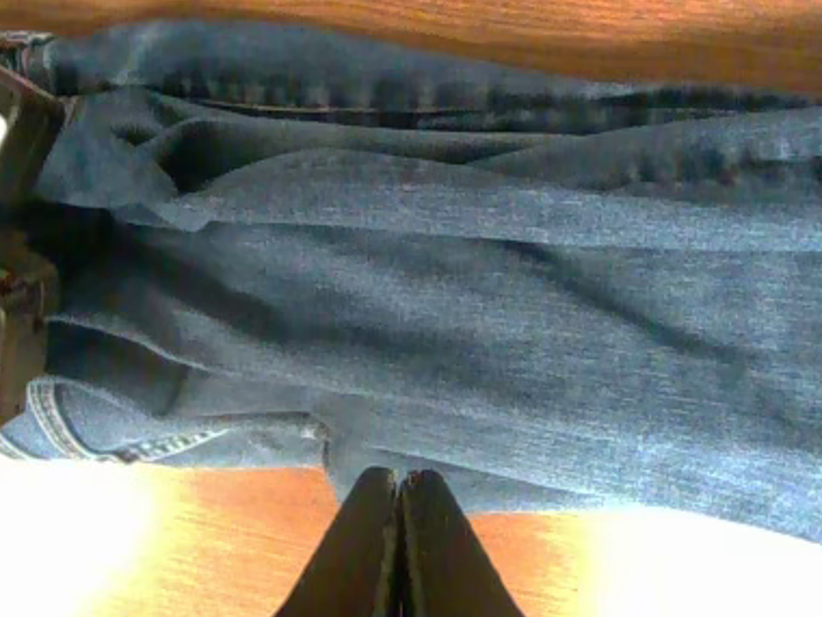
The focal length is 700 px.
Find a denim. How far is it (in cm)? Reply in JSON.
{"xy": [600, 295], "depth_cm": 27.1}
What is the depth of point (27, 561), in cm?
40.3
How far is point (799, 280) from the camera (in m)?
0.257
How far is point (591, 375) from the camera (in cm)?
26.9
